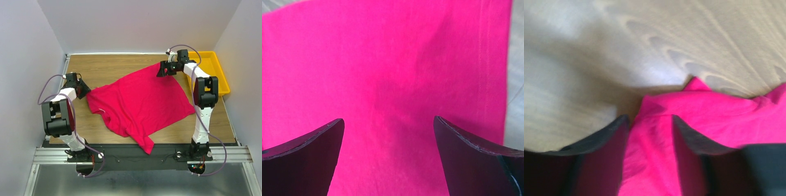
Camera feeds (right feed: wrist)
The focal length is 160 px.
how far left-right is the shirt at (708, 114) relative to the hand
Report lengths in meters. Use signs: + is right.
Answer: +0.072
Question for the scene: gripper goes 0.071 m ahead in its facing direction — is the shirt at (708, 114) still beyond it?
Answer: No
